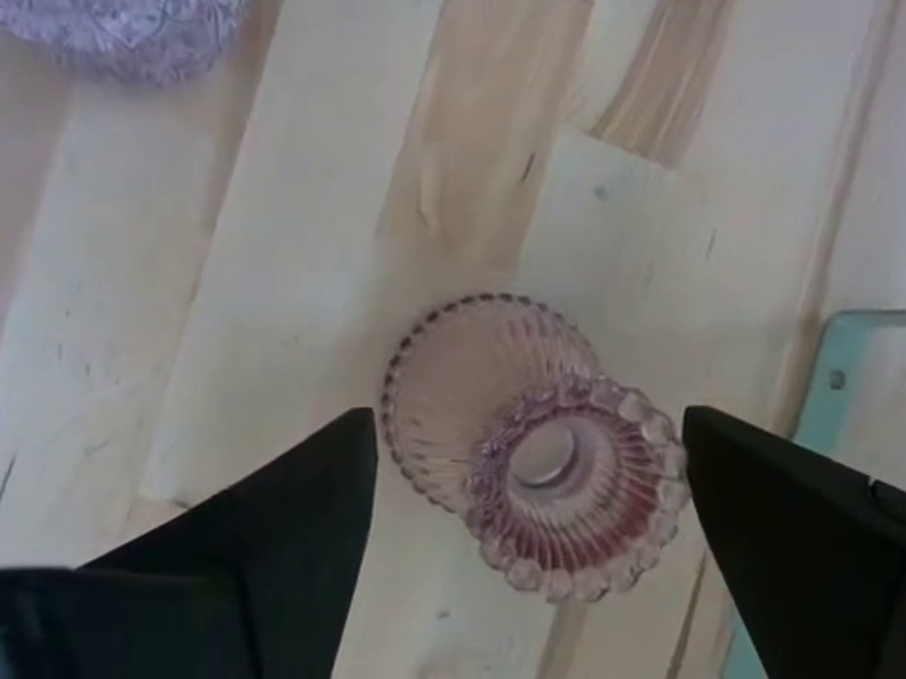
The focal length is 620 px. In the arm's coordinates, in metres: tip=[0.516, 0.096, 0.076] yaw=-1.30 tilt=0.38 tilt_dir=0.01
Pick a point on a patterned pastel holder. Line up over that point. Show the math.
Patterned pastel holder: pixel (533, 446)
Spot straight below the gripper: (546, 440)
Error right in the picture ≈ -0.002 m
Error up in the picture ≈ -0.001 m
Picture right, in the arm's axes = (cos(yaw), sin(yaw)) = (cos(-1.30), sin(-1.30)) = (0.267, -0.964)
Picture up, in the arm's axes = (-sin(yaw), cos(yaw)) = (0.964, 0.267)
Move = error right · picture right + error up · picture up = -0.002 · (0.267, -0.964) + (-0.001) · (0.964, 0.267) = (-0.001, 0.002) m
Goal = tip + move = (0.516, 0.096) + (-0.001, 0.002) = (0.515, 0.098) m
Distance to move = √((-0.001)² + 0.002²) = 0.002 m
Lined up before moving (within 0.02 m)? 0.002 < 0.02, so yes
